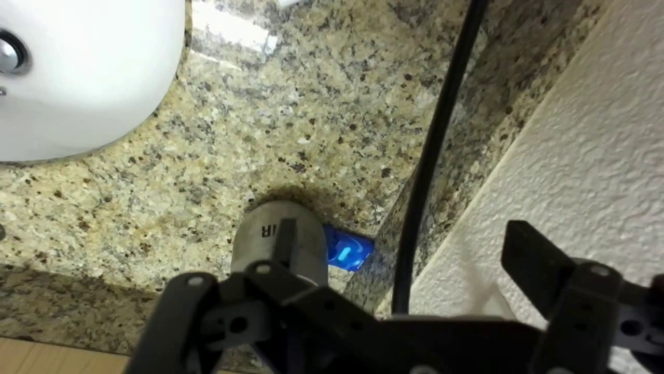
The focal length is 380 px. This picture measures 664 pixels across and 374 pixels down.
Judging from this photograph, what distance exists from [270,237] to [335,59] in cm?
15.0

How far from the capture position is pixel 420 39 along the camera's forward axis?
296mm

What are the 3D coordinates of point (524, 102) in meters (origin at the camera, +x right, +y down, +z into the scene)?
(0.127, -0.057, 0.252)

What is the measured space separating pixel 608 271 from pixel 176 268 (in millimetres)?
396

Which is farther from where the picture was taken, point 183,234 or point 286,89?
point 183,234

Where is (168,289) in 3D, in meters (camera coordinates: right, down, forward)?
(-0.045, 0.028, 0.104)

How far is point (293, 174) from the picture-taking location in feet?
1.168

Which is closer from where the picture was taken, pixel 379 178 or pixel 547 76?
pixel 547 76

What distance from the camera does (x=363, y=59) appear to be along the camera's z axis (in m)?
0.302

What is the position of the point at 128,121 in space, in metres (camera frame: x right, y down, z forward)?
(-0.172, -0.057, 0.323)

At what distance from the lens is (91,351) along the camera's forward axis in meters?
0.358

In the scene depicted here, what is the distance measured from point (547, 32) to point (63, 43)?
34.1cm

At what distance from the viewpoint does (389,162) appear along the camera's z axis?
35.4cm

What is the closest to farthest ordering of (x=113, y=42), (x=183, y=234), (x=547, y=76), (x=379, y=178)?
(x=547, y=76), (x=113, y=42), (x=379, y=178), (x=183, y=234)

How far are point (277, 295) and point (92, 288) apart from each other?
40.1 centimetres

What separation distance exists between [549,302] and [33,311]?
44.3 centimetres

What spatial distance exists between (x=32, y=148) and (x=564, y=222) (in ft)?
1.357

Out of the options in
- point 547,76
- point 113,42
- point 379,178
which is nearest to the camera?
point 547,76

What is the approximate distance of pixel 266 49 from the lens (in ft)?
0.966

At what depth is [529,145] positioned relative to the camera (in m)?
0.252

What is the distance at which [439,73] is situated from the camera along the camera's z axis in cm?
31.2

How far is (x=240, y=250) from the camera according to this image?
317 millimetres

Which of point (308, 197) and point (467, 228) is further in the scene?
point (308, 197)
